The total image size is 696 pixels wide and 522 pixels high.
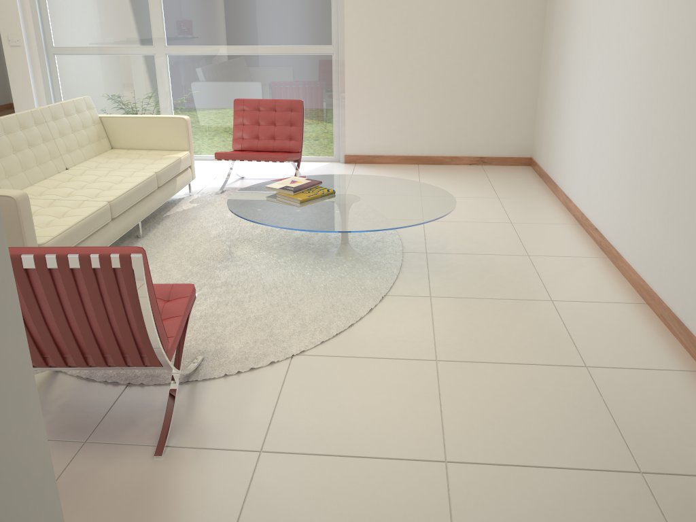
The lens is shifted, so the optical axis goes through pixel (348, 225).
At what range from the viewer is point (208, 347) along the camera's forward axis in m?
3.01

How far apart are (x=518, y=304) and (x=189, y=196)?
3301mm

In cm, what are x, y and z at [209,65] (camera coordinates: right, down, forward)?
(-154, -177, 665)

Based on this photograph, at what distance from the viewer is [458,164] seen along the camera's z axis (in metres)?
6.68

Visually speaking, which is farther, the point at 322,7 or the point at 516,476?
the point at 322,7

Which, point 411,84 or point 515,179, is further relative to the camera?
point 411,84

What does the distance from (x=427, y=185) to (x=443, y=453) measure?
94.4 inches

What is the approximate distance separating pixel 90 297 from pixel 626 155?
326 centimetres

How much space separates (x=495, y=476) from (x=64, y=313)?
1663 mm

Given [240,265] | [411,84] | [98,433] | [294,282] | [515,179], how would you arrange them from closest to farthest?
[98,433] < [294,282] < [240,265] < [515,179] < [411,84]

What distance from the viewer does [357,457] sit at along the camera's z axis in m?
2.27

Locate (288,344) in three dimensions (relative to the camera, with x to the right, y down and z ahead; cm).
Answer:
(-30, 60, 303)

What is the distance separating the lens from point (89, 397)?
8.63 ft

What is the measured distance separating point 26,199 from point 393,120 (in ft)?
14.0

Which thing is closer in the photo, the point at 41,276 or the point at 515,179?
the point at 41,276

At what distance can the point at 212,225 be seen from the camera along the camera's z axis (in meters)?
4.78

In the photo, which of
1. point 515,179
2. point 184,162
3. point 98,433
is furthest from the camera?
point 515,179

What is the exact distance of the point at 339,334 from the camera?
124 inches

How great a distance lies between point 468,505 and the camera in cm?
203

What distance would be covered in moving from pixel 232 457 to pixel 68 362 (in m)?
0.75

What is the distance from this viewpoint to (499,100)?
21.1 ft

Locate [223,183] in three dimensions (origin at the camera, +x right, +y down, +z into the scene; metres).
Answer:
(-1.19, -0.40, 5.76)

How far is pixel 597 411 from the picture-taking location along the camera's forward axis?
2.51 metres
